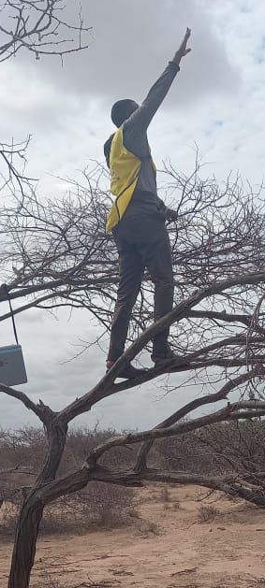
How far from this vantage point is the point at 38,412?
468cm

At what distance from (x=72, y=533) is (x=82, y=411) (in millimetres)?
10539

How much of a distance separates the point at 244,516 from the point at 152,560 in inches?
164

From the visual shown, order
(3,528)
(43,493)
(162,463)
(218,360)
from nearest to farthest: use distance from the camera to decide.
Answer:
1. (218,360)
2. (43,493)
3. (3,528)
4. (162,463)

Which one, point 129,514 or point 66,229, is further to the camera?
point 129,514

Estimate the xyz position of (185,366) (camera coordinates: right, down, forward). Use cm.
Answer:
(32, 44, 417)

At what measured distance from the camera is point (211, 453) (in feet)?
10.6

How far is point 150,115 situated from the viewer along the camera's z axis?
3951 mm

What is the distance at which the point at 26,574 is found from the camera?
4556mm

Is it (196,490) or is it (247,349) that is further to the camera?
(196,490)

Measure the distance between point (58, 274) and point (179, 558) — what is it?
6.57 metres

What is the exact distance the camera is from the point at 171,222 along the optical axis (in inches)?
179

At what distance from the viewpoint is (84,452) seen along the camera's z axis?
74.6 ft

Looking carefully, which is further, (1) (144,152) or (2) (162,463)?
(2) (162,463)

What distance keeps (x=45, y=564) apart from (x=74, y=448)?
1327 cm

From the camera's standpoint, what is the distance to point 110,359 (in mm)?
4094

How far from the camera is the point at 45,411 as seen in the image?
465cm

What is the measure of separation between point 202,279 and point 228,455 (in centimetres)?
135

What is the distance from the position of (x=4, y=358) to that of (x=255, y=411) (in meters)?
1.71

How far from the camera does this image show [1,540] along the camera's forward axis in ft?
44.9

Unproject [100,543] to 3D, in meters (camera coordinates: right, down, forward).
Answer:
(-0.60, 4.65, 12.56)

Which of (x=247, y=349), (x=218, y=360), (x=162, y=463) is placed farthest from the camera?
(x=162, y=463)

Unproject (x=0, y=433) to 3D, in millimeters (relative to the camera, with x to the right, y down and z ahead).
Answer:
(-3236, 3418, 16862)
